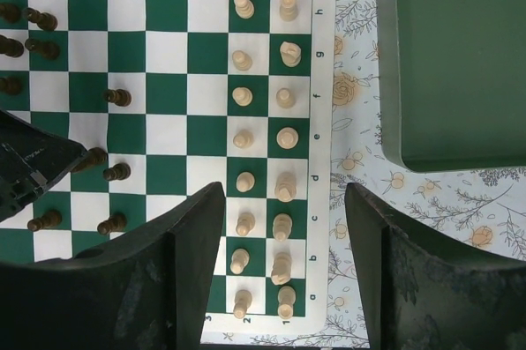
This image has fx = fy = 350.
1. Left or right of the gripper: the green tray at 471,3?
Right.
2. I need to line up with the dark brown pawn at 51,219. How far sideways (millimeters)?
214 mm to the left.
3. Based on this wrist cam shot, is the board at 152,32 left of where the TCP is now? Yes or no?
Yes.
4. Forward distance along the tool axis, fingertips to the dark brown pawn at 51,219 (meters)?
Approx. 0.072 m.
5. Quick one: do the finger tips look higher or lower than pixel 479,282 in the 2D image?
Higher.
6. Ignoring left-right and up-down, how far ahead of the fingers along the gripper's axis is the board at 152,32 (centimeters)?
Approx. 19.9 cm.
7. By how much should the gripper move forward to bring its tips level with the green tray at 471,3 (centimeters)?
Approx. 21.0 cm.
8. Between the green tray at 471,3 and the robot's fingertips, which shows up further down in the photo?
The robot's fingertips.
